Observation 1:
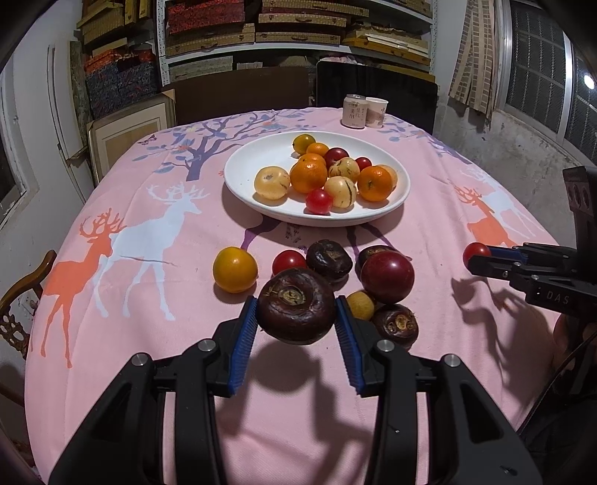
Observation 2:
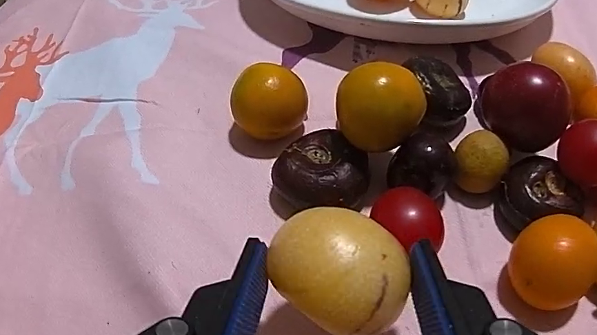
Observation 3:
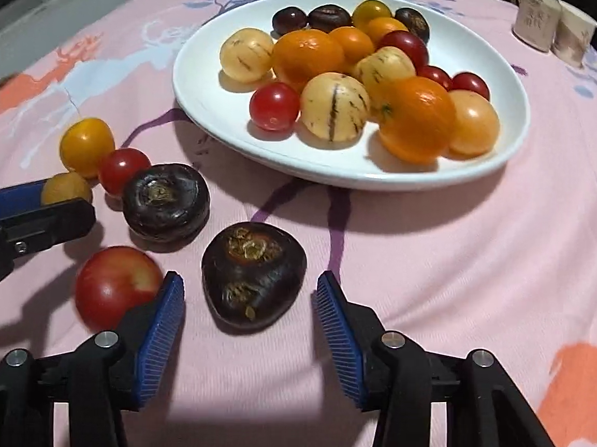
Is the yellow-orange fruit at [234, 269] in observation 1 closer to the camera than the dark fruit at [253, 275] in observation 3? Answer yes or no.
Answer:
No.
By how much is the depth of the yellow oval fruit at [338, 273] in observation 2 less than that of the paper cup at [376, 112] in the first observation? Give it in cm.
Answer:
42.1 centimetres.
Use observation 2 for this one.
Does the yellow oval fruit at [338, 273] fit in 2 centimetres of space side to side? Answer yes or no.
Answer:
No.
